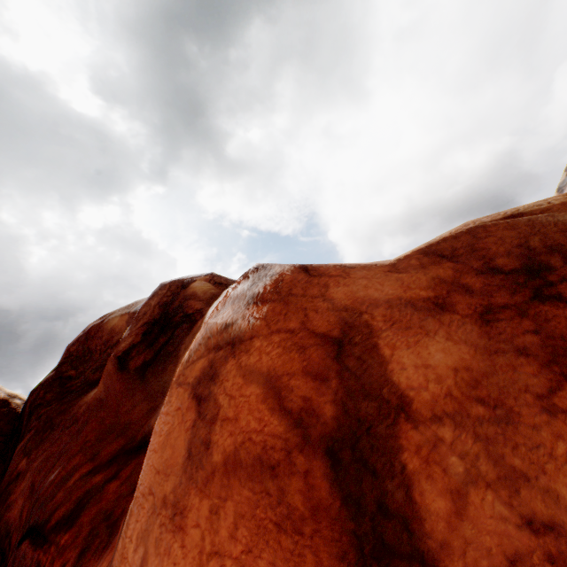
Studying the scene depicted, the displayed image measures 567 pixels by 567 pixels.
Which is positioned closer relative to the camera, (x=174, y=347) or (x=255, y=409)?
(x=255, y=409)

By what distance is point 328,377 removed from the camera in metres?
2.61

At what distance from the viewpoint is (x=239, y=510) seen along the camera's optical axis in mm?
2256

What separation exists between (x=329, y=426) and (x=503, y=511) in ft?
3.92

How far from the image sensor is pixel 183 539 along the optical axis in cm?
239

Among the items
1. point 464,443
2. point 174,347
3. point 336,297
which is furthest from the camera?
point 174,347

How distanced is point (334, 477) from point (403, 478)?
49cm

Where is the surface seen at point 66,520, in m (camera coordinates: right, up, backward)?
(-3.32, -3.63, -4.34)

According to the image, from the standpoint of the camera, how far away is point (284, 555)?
1.91m

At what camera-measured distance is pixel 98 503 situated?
4.42 m

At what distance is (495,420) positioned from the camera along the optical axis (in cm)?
241

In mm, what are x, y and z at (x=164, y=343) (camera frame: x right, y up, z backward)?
(-2916, -1463, -6938)

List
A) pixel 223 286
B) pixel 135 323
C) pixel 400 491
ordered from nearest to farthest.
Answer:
pixel 400 491 → pixel 223 286 → pixel 135 323

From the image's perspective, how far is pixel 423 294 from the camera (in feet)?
12.4

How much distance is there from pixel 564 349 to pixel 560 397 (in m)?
0.68

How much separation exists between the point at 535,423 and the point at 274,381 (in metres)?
2.19

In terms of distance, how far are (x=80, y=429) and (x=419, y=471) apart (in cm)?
736

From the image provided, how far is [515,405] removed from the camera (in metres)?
2.49

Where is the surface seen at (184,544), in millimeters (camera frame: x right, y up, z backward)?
(-821, -2170, -2357)

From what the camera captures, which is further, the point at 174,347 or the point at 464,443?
the point at 174,347

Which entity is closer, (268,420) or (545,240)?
(268,420)

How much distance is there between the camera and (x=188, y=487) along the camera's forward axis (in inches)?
104

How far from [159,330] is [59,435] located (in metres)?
3.31
